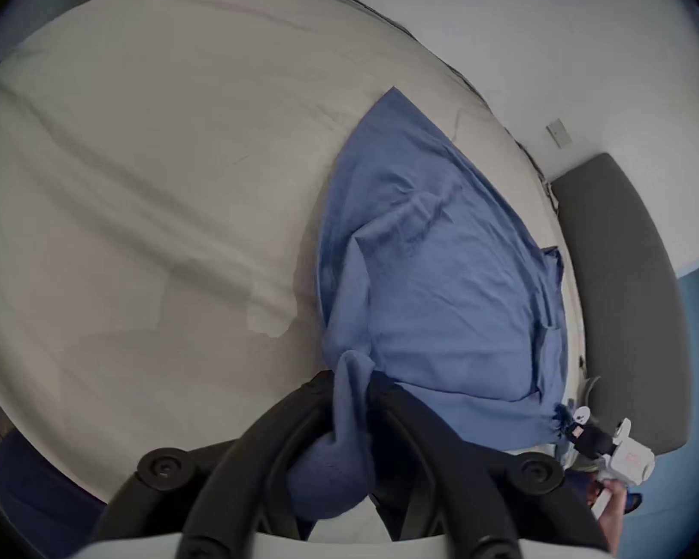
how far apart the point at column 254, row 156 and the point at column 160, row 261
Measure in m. I get 0.111 metres.
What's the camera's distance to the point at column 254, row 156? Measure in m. Depth: 0.173 metres.
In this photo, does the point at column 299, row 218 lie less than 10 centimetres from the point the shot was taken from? no
